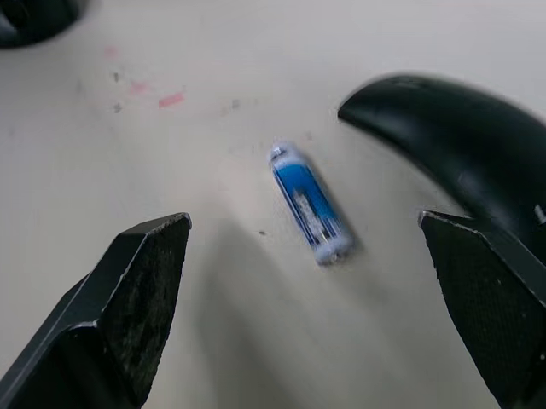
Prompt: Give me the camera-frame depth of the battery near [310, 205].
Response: 12.2 cm.

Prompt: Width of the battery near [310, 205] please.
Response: 1.5 cm.

